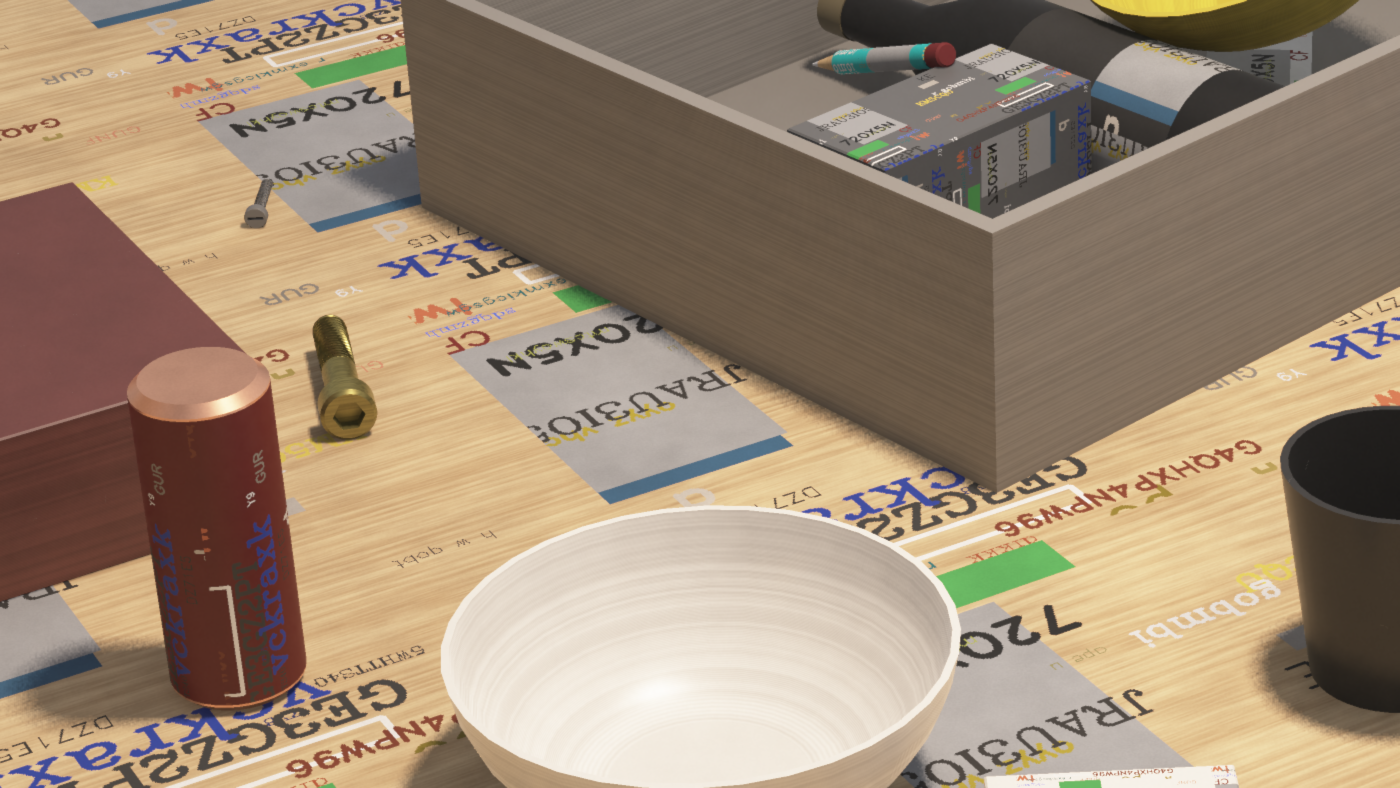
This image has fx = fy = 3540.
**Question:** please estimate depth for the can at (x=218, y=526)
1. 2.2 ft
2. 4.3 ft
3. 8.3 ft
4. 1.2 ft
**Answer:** 2

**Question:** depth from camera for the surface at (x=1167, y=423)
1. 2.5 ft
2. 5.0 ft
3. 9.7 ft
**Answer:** 2

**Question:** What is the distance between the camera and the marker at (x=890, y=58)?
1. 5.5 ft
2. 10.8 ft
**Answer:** 1

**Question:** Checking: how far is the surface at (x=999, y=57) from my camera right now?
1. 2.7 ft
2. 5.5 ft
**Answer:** 2

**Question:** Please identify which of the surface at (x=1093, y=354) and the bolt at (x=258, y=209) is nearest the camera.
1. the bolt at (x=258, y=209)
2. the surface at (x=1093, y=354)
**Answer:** 2

